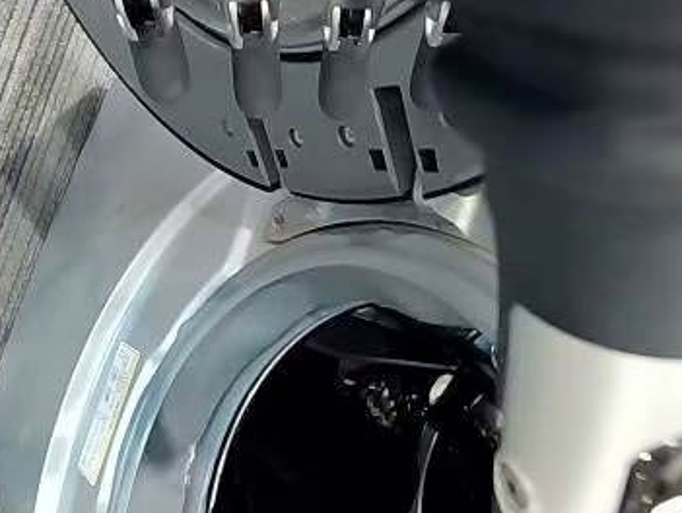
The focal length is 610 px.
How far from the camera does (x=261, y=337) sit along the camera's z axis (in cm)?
39.4

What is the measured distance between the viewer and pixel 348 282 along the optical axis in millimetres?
321

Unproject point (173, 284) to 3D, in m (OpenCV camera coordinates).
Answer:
(-0.117, 0.019, 0.421)

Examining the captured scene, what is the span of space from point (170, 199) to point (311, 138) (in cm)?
20.0

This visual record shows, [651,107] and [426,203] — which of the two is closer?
[651,107]

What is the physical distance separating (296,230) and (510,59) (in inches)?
11.61

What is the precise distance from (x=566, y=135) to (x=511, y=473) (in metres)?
0.050

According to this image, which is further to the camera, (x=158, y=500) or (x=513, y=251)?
(x=158, y=500)

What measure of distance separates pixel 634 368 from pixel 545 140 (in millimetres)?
25

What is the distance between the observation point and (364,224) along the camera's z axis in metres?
0.304

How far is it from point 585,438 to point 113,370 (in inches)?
16.48

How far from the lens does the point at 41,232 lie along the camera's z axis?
597mm

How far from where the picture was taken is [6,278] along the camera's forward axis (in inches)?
22.98

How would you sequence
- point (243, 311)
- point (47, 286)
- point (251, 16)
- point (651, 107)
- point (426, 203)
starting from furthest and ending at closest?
point (47, 286) > point (243, 311) > point (426, 203) > point (251, 16) > point (651, 107)

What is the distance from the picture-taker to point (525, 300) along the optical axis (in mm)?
63

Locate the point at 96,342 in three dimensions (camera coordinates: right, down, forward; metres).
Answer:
(-0.180, 0.063, 0.444)

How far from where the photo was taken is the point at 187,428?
1.346ft

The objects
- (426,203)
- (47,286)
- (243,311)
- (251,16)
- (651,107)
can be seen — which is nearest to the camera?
(651,107)

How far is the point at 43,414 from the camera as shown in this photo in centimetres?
46.2

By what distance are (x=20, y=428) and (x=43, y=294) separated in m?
0.116

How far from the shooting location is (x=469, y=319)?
10.03 inches

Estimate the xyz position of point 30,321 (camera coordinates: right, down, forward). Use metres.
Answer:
(-0.278, 0.058, 0.539)

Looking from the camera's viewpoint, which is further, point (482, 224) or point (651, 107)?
point (482, 224)
